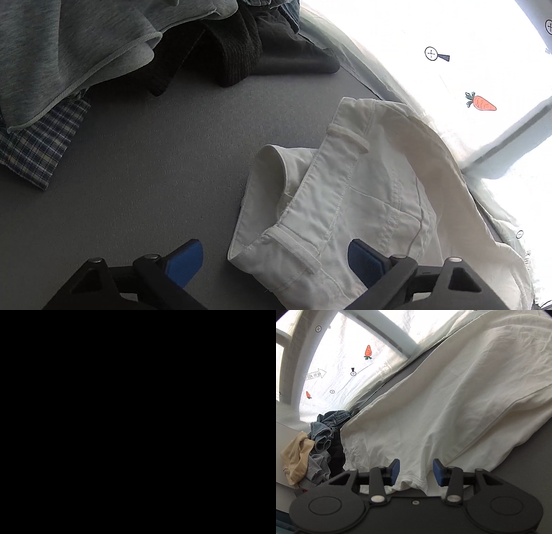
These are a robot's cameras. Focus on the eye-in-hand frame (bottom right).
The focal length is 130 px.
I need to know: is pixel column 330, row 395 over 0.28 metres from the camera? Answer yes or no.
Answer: yes
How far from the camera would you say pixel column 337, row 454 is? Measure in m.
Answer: Roughly 0.529 metres from the viewpoint.
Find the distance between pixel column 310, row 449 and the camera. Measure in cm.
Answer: The camera is 47.1 centimetres from pixel column 310, row 449.
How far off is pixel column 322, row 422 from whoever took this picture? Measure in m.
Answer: I'd estimate 0.651 metres.
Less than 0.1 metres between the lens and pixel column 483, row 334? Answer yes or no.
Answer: no
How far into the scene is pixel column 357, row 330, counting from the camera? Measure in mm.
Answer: Its depth is about 340 millimetres.
